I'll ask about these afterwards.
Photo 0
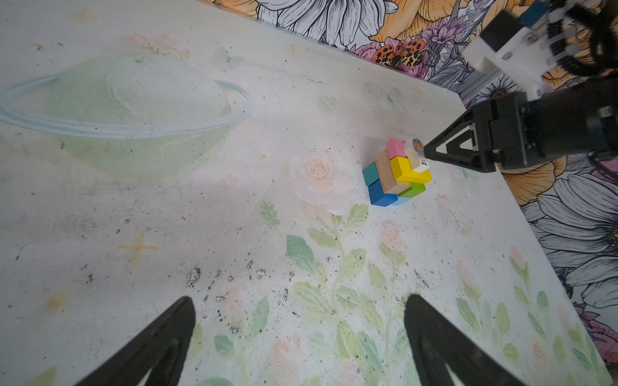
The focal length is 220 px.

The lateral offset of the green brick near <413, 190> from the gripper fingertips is 17.4 cm to the right.
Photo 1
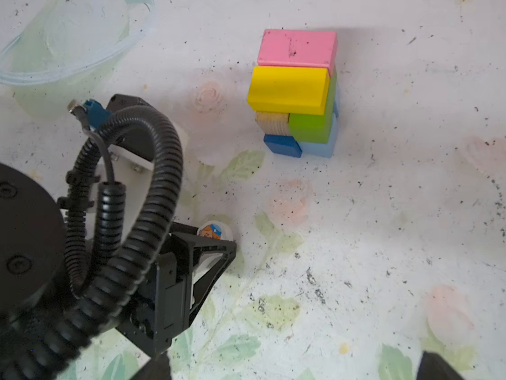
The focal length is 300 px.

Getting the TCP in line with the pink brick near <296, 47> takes 0.5 cm to the right and 7.9 cm up.
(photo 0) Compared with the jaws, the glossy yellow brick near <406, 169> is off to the right.
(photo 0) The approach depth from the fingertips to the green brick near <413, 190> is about 23.0 cm.
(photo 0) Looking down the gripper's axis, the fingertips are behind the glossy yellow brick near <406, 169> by 22.5 cm.
